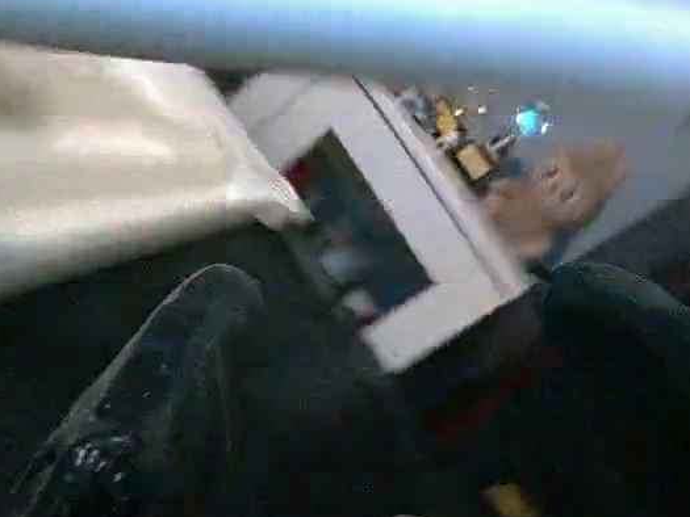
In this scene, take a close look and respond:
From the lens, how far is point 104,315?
0.316 meters

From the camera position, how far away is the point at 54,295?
0.969 feet

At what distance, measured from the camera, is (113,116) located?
1.328ft

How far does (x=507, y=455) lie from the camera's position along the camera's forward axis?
0.610 metres

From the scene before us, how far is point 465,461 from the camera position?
62.7cm

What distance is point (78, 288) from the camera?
0.311m
